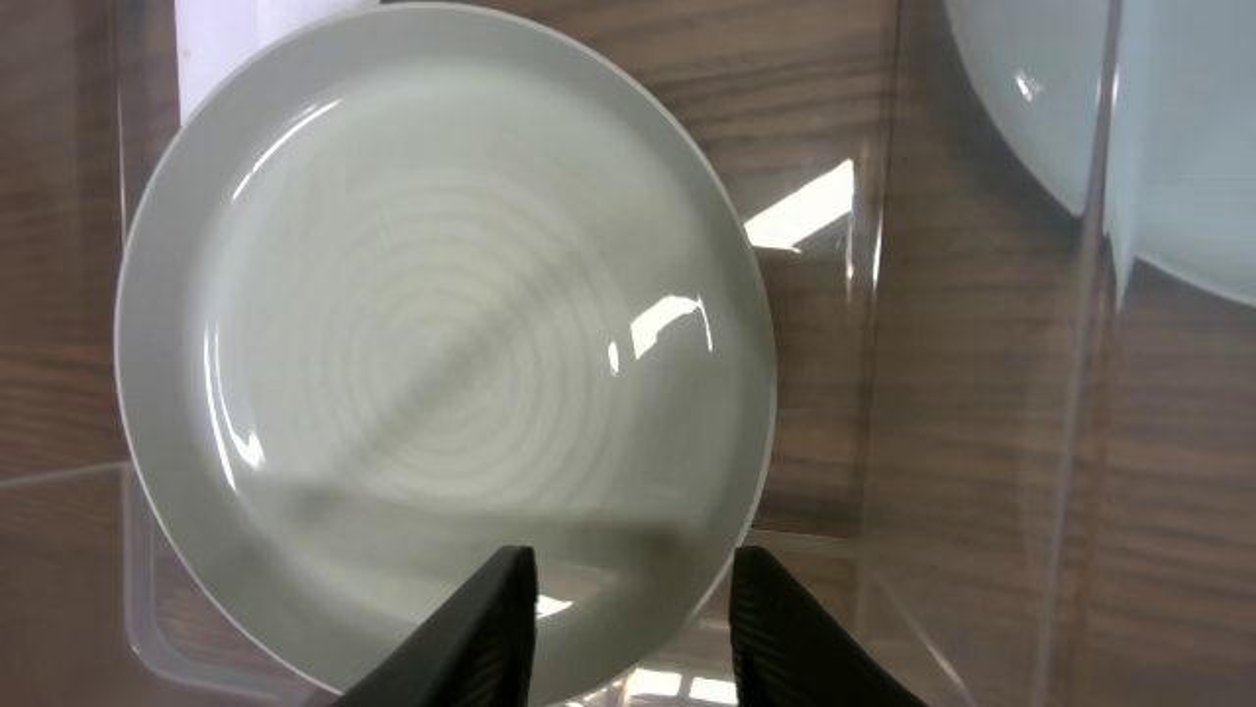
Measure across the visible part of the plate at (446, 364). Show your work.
Real span ≈ 19.8 cm
Opposite edges: (117, 329), (773, 373)
Apparent span = √((773 − 117)² + (373 − 329)²) = 657 px
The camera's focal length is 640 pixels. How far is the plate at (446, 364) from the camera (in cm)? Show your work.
Distance from the camera = focal length × real span / apparent span = 640 × 19.8 / 657 = 19.3 cm
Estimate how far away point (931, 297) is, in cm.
16.6
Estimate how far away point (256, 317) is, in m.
0.201
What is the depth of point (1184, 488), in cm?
15.7
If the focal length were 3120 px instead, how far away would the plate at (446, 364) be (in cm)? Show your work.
Distance from the camera = focal length × real span / apparent span = 3120 × 19.8 / 657 = 94.0 cm
